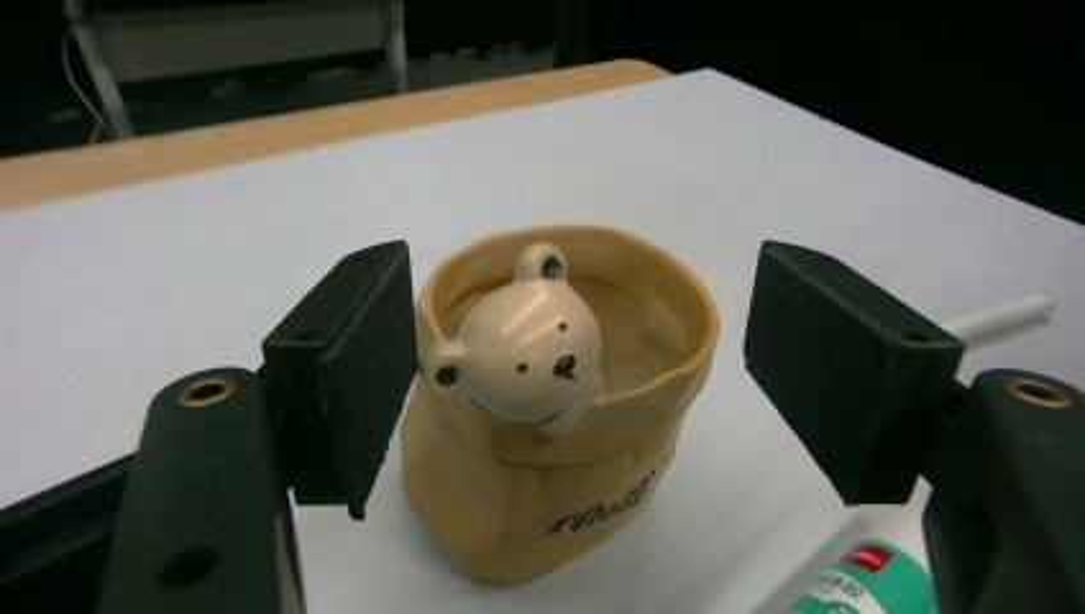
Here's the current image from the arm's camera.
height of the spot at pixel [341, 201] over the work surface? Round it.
It's 0 centimeters up.
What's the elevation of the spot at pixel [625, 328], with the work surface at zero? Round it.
Its height is 5 centimeters.
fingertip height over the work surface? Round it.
The tips are 10 centimeters up.
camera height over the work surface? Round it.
It's 17 centimeters up.
